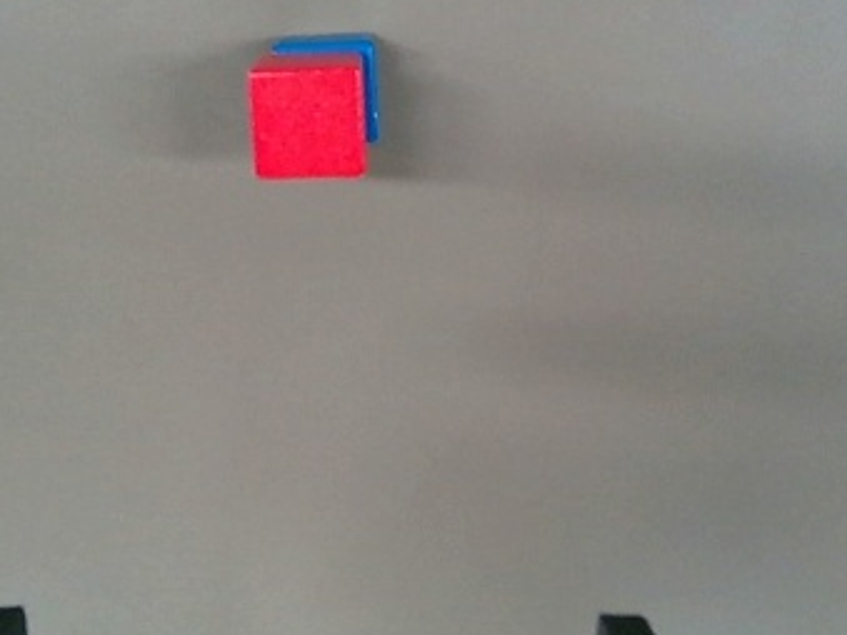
In reality, the red block at (306,96) is 49 mm wide.
The blue block at (333,43) appears at a camera distance of 475 mm.
